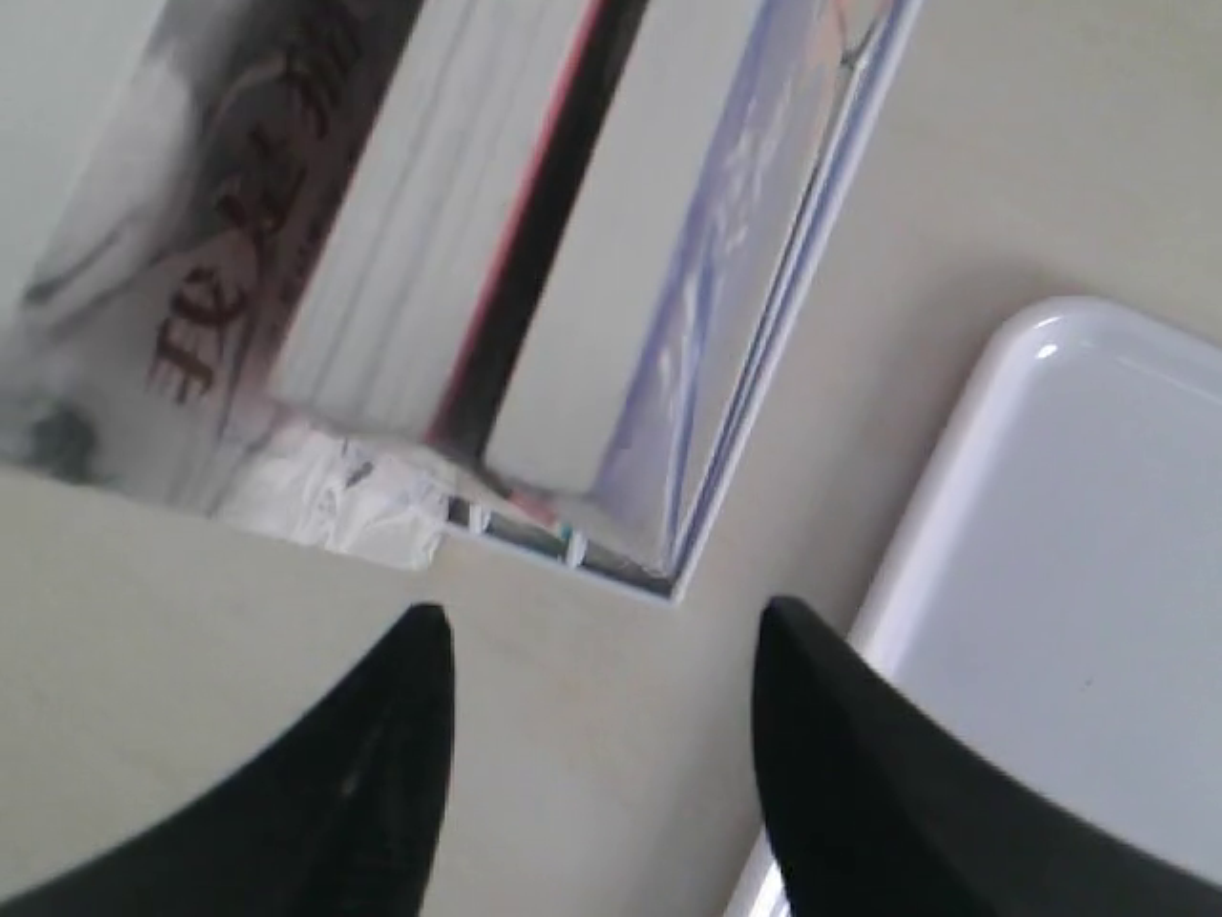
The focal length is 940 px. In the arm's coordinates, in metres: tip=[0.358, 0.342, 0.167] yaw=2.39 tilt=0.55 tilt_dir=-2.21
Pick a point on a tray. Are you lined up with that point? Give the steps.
Tray: pixel (1070, 575)
Where the gripper would land: (633, 628)
Offset right in the image ≈ 0.129 m
Offset up in the image ≈ 0.018 m
Image right, in the arm's axes = (cos(yaw), sin(yaw)) = (cos(2.39), sin(2.39)) = (-0.731, 0.683)
Image up, in the arm's axes = (-sin(yaw), cos(yaw)) = (-0.683, -0.731)
Move = offset right × image right + offset up × image up = 0.129 × (-0.731, 0.683) + 0.018 × (-0.683, -0.731) = (-0.107, 0.075) m
Target = tip + move = (0.358, 0.342) + (-0.107, 0.075) = (0.251, 0.417) m
Distance to move = √((-0.107)² + 0.075²) = 0.131 m
Lined up (within 0.02 m)? 0.131 ≥ 0.02, so no
